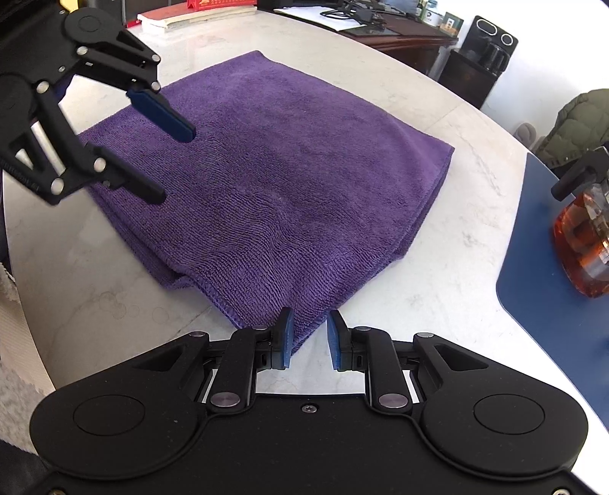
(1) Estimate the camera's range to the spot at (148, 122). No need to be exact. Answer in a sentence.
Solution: Relative to the camera, the spot at (148, 122) sits at a depth of 27 centimetres.
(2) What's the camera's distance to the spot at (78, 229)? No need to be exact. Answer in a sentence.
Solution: The depth of the spot at (78, 229) is 19 centimetres.
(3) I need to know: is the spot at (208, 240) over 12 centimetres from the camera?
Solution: Yes.
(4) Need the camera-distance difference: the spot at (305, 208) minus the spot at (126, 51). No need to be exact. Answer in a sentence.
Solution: The spot at (305, 208) is farther from the camera than the spot at (126, 51) by 11 centimetres.
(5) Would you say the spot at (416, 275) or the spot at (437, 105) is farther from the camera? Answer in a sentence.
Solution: Comparing the spot at (416, 275) with the spot at (437, 105), the object at greater depth is the spot at (437, 105).
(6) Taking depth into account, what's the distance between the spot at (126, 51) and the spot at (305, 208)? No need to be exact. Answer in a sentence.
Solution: The actual distance between the spot at (126, 51) and the spot at (305, 208) is close to 18 centimetres.
